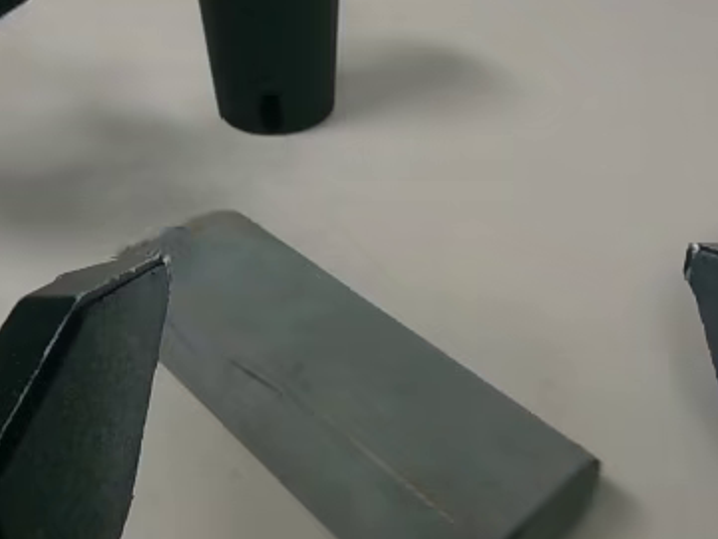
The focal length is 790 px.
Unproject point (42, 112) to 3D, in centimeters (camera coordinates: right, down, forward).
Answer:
(-15.8, -7.8, 38.0)

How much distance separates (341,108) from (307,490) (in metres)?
0.22

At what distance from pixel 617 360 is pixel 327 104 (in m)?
0.19

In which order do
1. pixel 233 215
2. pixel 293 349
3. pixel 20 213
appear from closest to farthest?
pixel 293 349 → pixel 233 215 → pixel 20 213

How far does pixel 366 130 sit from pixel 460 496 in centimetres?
22.1

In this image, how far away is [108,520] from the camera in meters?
0.08

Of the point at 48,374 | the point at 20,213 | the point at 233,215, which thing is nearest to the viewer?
the point at 48,374

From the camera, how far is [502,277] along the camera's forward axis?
280 mm

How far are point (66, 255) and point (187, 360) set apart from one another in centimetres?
9.3

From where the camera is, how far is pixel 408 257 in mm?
288

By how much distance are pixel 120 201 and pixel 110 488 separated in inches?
9.85

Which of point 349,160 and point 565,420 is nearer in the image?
point 565,420

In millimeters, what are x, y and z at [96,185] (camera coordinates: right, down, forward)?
(-112, -35, 327)

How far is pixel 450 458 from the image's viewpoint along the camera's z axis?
0.18 metres

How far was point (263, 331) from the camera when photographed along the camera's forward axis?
0.22 meters

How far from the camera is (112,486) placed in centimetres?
8.3

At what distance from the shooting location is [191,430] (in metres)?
0.23

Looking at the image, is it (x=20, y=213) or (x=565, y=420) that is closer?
(x=565, y=420)

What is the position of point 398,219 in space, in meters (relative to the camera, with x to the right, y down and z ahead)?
(0.016, -0.020, 0.307)

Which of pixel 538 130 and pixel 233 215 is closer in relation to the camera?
pixel 233 215

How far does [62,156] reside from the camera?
34.7 centimetres

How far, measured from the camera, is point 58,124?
37.0 centimetres

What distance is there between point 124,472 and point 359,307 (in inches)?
5.55
